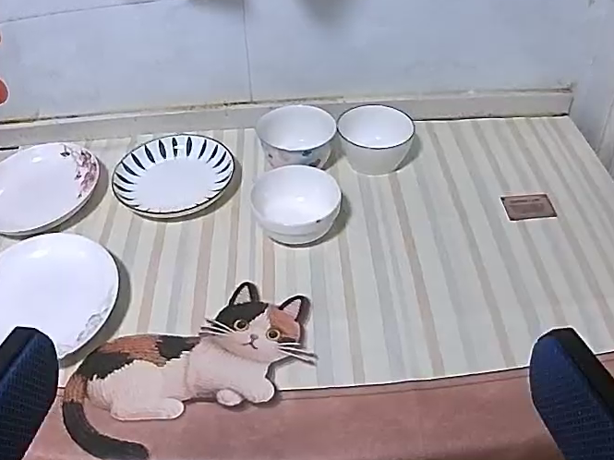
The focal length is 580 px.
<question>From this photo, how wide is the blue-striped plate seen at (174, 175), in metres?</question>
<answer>0.181 metres</answer>
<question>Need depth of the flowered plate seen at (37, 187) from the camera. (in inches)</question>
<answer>32.2 inches</answer>
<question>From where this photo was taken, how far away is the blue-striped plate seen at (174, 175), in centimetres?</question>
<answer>83.0 centimetres</answer>
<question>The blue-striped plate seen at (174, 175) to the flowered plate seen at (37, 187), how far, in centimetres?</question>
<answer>21.8 centimetres</answer>
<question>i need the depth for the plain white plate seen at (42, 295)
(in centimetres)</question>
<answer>65.5 centimetres</answer>
